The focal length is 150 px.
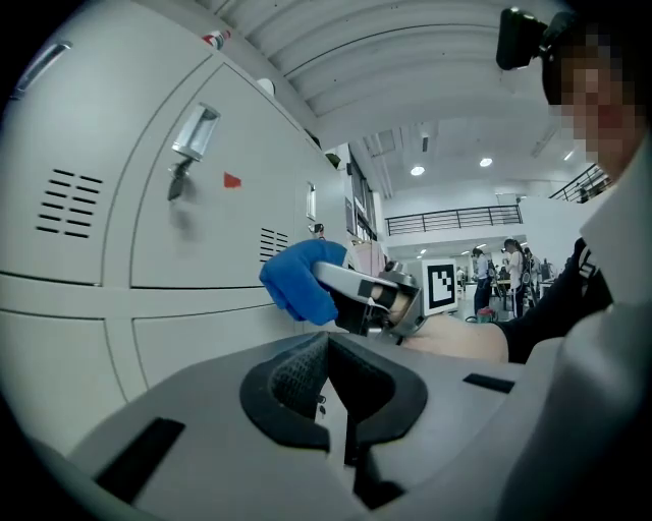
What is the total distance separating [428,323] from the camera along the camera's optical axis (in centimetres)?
16.5

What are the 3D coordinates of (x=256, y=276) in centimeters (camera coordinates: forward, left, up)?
(23.7, 11.3, -2.7)

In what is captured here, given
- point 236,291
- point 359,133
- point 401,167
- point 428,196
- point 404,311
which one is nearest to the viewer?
point 404,311

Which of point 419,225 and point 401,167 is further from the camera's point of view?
point 419,225

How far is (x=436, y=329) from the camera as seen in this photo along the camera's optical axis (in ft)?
0.55

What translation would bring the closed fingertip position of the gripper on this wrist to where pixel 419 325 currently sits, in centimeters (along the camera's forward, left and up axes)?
(4.4, -9.9, -2.2)

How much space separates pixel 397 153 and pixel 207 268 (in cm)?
544.1

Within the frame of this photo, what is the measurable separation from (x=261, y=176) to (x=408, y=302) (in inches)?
12.13

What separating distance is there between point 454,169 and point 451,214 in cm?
163.0

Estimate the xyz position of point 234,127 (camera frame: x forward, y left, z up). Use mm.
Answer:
(192, 156, 228)

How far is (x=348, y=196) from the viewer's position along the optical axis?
80.02 inches

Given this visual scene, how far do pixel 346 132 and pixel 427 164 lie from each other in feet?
15.36

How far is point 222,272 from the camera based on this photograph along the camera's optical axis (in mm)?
187

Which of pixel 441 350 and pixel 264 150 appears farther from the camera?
pixel 264 150

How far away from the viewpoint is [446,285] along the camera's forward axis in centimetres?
16.3

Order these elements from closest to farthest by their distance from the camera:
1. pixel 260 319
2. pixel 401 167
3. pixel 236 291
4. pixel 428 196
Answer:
pixel 236 291 < pixel 260 319 < pixel 401 167 < pixel 428 196

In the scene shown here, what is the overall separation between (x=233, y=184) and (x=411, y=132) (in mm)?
5020

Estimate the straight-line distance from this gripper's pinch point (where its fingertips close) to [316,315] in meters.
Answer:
0.07

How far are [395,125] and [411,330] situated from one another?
1.55 meters

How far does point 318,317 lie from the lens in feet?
0.57

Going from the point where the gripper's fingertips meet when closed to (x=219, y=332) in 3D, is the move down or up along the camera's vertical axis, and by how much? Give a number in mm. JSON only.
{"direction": "down", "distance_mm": 45}

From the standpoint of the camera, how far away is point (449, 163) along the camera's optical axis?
3694 millimetres

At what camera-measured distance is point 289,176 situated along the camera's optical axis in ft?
1.06

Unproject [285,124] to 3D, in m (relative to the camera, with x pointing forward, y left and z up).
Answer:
(0.310, 0.102, 0.344)

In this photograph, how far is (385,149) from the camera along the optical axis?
3802mm

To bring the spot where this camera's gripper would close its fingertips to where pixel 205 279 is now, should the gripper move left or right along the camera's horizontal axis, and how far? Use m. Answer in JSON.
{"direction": "left", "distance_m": 0.160}

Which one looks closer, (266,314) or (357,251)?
(266,314)
